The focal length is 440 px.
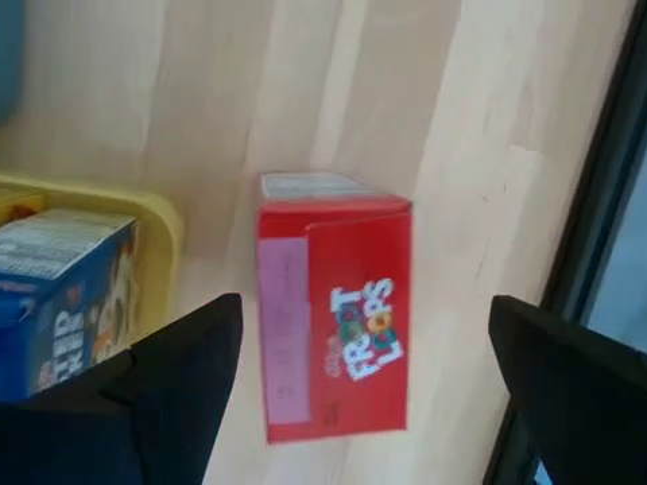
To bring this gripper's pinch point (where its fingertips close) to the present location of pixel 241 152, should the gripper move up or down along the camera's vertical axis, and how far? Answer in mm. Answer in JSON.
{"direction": "up", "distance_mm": 64}

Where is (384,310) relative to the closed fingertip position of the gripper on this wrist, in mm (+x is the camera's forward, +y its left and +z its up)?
(12, -5, -1)

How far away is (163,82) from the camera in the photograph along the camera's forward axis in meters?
0.21

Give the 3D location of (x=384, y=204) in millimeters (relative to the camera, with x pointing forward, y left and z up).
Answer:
(117, -16, 10)

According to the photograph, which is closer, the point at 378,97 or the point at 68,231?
the point at 68,231

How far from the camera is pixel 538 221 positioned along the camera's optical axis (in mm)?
256

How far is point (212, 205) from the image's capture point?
227mm

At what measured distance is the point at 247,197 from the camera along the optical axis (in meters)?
0.23

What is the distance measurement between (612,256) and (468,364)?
0.10 m

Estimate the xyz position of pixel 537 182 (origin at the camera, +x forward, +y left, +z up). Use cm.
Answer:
(25.0, -12.4, 3.5)

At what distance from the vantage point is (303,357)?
0.12 meters

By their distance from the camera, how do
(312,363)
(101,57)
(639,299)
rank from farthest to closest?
(639,299) → (101,57) → (312,363)

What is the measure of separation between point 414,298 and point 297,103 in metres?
0.13

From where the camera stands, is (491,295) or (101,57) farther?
(491,295)

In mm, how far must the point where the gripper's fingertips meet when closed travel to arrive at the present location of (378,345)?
18

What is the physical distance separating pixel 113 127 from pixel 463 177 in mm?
183

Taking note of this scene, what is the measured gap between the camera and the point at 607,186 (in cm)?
24.3

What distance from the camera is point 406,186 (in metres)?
0.24

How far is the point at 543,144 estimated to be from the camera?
24.6cm

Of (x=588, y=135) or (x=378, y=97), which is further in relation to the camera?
(x=588, y=135)

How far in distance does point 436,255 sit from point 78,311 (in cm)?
18.2

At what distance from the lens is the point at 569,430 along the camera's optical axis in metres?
0.08

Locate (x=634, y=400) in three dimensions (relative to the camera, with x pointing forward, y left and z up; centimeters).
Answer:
(6.2, -4.5, -2.3)

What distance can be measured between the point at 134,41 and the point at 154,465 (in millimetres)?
200

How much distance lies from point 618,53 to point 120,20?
261 mm

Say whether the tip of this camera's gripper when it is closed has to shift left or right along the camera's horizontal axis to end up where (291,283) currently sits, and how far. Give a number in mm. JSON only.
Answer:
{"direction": "left", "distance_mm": 20}

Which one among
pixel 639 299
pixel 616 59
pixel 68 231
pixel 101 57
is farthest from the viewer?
pixel 639 299
